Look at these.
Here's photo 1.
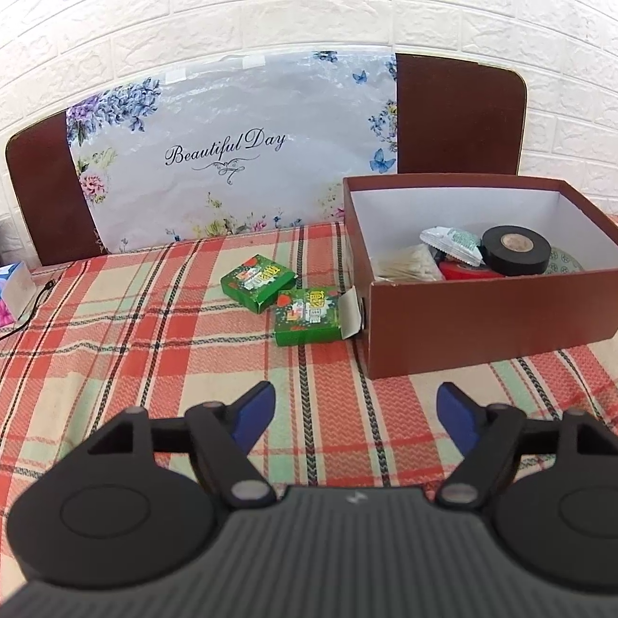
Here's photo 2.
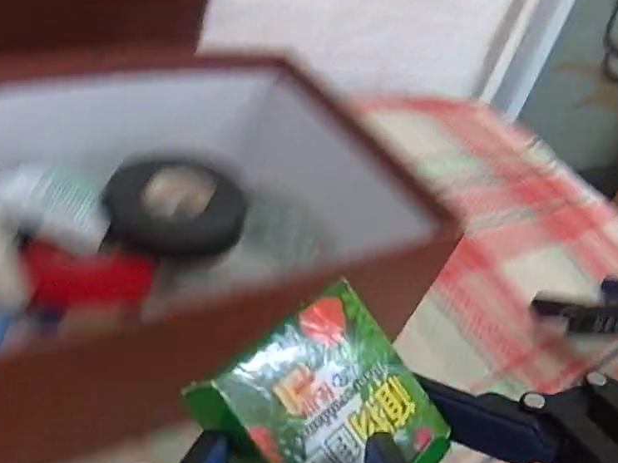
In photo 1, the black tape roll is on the right.
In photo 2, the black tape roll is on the left.
